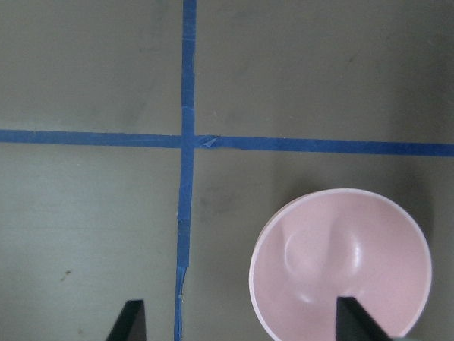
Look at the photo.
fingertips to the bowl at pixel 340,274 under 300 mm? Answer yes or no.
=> yes
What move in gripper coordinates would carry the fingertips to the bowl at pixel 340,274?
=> right: 90 mm / down: 28 mm / forward: 122 mm
